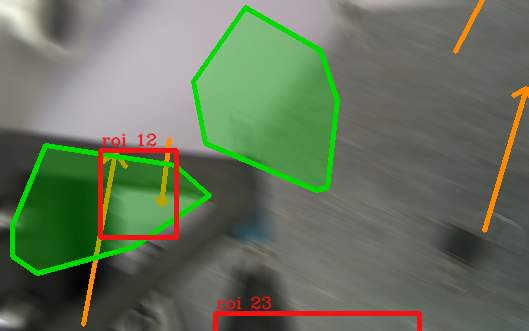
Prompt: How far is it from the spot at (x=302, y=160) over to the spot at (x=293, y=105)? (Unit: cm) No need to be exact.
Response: 16

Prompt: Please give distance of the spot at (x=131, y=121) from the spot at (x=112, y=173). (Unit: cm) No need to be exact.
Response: 54

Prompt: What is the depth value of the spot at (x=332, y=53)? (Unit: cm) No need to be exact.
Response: 66

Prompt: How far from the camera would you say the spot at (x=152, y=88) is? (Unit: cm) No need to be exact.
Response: 57

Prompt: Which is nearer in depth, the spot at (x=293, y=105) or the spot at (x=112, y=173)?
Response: spot at (x=112, y=173)

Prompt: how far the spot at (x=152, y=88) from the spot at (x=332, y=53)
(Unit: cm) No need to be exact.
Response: 40

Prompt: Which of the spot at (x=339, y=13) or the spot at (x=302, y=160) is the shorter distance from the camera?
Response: spot at (x=302, y=160)

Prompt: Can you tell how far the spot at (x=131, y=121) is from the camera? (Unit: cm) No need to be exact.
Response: 57

